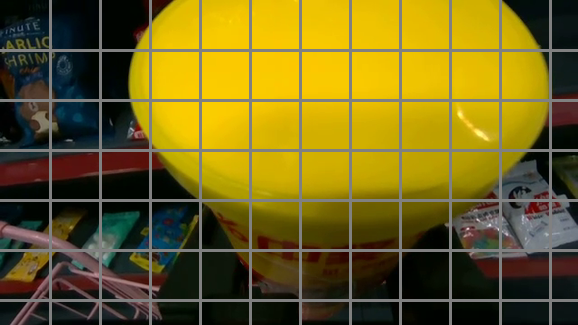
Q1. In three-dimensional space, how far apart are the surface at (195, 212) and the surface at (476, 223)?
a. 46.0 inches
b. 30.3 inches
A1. b.

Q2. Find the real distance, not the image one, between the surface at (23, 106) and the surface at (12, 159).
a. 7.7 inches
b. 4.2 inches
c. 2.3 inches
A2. b.

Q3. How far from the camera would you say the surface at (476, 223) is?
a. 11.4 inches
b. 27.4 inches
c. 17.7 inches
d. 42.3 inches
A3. b.

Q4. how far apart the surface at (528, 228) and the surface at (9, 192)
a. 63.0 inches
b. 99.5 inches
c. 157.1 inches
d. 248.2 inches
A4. a.

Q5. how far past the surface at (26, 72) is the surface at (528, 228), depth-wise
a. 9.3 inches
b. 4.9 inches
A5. b.

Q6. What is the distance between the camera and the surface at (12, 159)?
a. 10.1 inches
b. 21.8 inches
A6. b.

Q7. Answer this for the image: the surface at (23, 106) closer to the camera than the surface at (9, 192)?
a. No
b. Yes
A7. b.

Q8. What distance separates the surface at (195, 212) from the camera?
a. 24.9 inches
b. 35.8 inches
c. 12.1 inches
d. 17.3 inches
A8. b.

